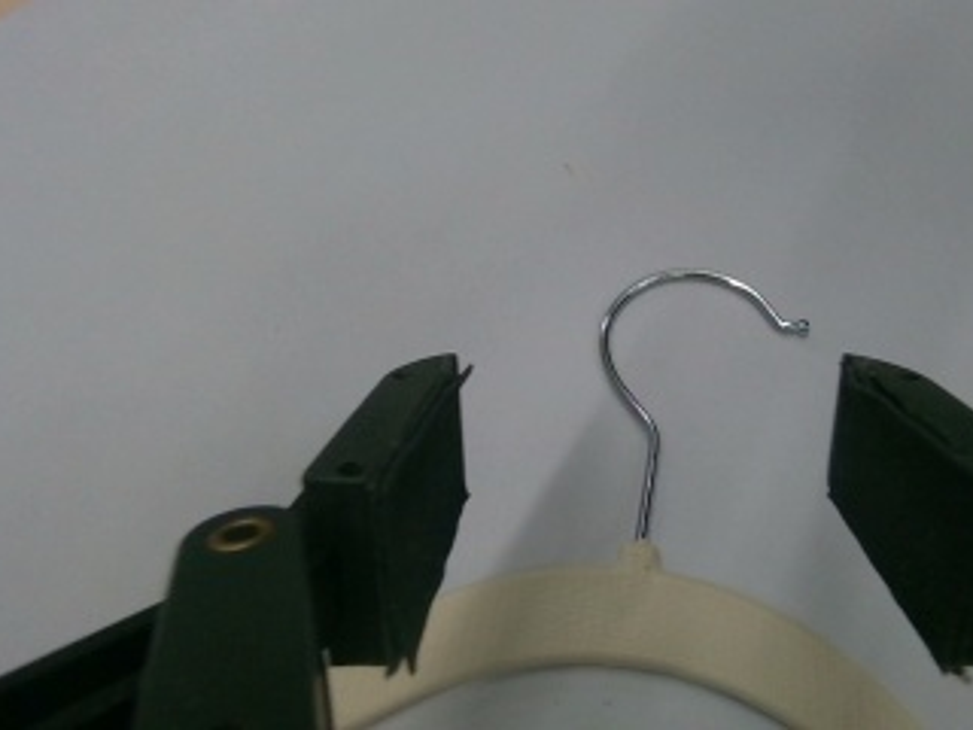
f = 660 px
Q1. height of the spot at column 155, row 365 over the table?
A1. 0.0 cm

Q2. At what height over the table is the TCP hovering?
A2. 4.0 cm

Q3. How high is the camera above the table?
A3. 14.2 cm

